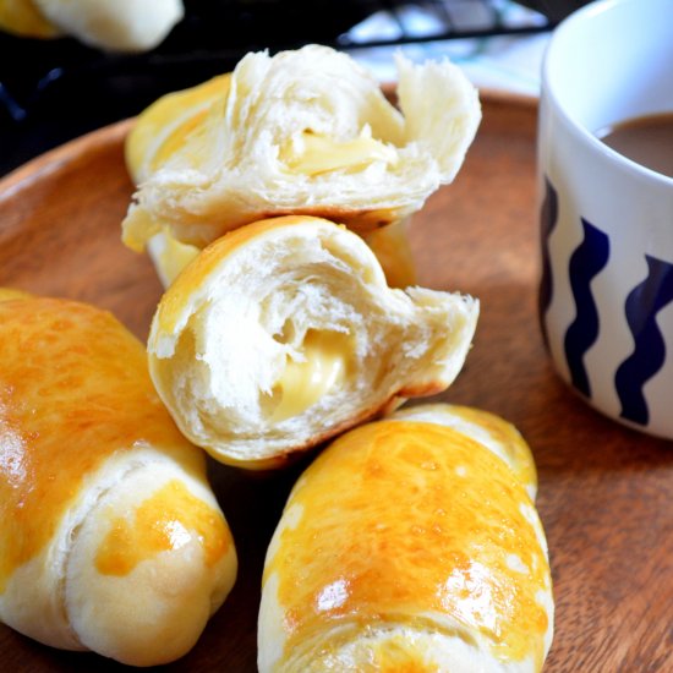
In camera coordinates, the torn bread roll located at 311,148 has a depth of 0.349 metres.
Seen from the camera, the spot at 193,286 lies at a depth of 0.316 metres.
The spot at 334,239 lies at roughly 0.326 metres from the camera.
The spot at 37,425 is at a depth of 0.327 metres.
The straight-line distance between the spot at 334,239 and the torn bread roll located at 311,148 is 0.032 metres.
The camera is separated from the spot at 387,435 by 0.334 metres.
